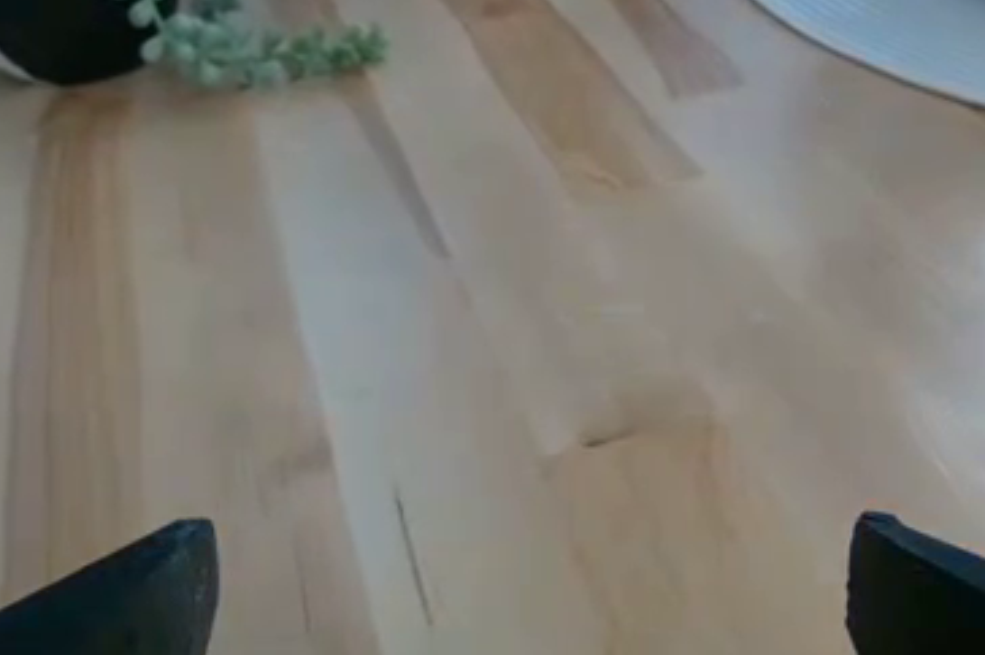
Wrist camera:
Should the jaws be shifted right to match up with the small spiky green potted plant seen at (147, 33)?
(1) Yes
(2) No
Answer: (2) No
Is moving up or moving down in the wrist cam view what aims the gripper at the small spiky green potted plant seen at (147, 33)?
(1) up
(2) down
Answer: (1) up
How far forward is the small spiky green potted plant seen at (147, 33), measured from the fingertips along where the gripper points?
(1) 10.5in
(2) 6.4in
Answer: (1) 10.5in
